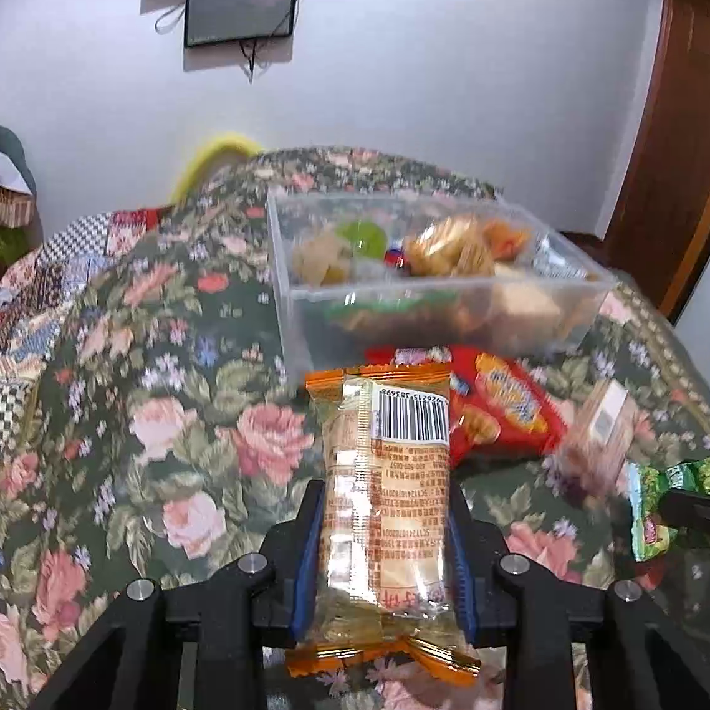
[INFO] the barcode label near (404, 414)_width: 2.2 cm
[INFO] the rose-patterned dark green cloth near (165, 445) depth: 19.2 cm
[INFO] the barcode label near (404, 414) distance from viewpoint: 11.3 cm
